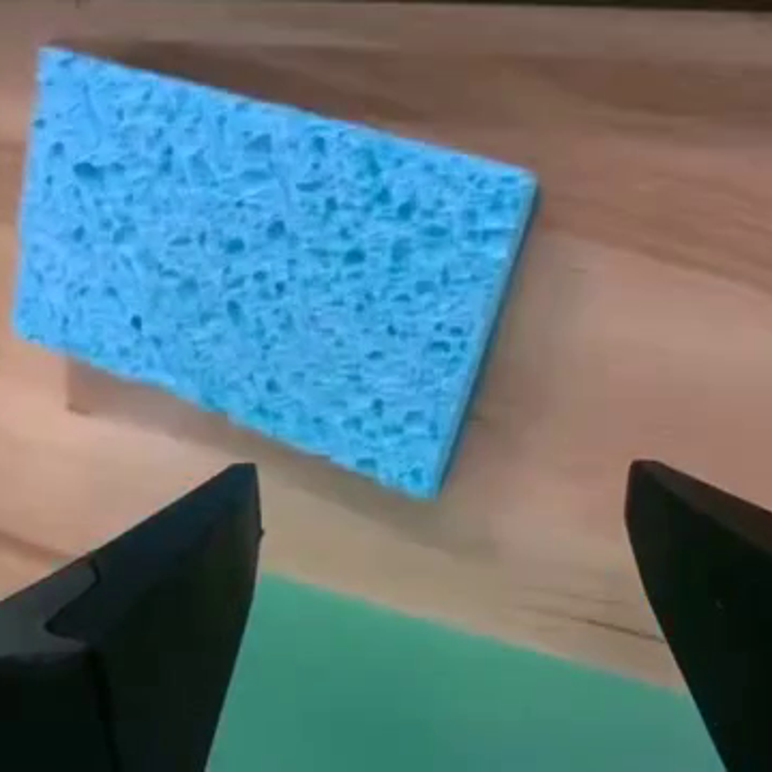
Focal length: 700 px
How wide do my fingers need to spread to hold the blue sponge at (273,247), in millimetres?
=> approximately 60 millimetres
